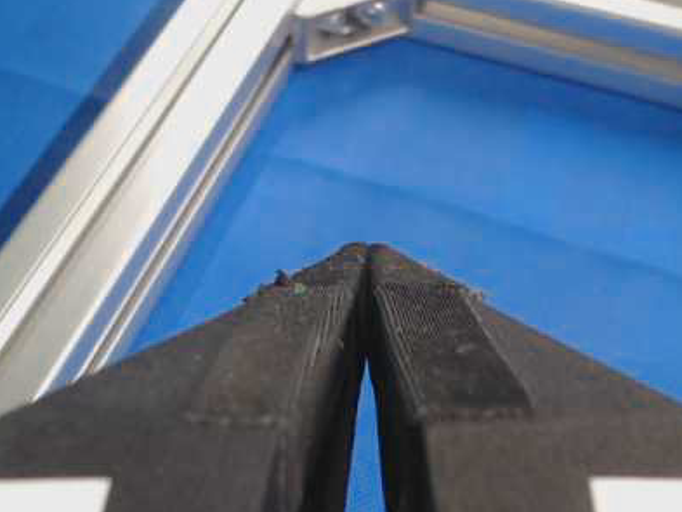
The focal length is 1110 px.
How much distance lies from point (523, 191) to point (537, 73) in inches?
2.05

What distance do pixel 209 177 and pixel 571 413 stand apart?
23.4 cm

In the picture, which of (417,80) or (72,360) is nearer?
(72,360)

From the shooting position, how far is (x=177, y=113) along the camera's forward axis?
30.2 centimetres

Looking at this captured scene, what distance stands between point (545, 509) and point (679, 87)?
28.6 centimetres

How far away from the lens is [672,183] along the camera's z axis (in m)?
0.319

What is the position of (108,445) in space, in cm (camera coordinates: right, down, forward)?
(-1.6, 1.3, 7.6)

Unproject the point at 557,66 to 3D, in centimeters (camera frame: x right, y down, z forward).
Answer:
(6.8, -5.9, 34.3)

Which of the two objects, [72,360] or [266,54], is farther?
[266,54]

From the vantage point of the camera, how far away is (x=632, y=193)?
1.037 feet

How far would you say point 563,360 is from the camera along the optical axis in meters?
0.094

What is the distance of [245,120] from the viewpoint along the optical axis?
32.1 centimetres

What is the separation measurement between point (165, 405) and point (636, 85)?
11.16 inches

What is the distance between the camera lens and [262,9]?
0.330 meters

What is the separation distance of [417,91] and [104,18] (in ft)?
0.344

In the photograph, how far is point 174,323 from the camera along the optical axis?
0.923ft

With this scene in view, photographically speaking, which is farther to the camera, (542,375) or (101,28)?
(101,28)

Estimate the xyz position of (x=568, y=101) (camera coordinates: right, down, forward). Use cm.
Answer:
(7.0, -4.8, 34.0)

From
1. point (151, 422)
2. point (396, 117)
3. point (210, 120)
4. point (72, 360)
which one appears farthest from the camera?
point (396, 117)

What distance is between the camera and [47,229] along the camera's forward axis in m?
0.270

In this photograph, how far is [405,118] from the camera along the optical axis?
0.332 metres

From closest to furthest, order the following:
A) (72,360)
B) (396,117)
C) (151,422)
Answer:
(151,422)
(72,360)
(396,117)

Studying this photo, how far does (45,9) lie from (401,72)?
4.65 inches
